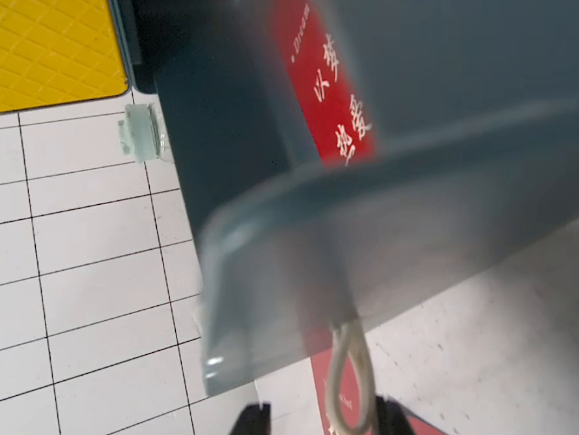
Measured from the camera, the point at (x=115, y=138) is 73 centimetres away.
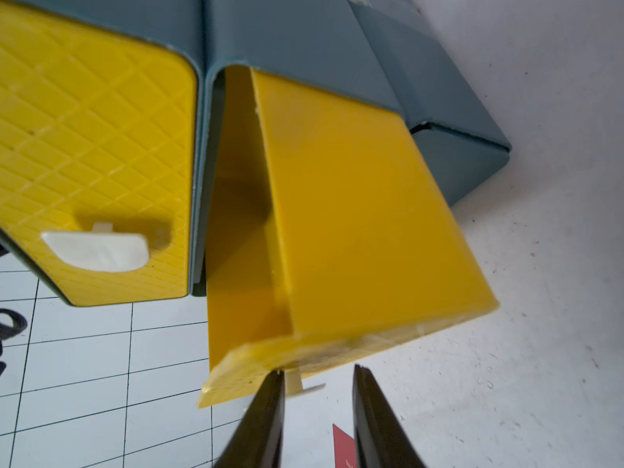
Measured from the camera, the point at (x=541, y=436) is 12 centimetres away.
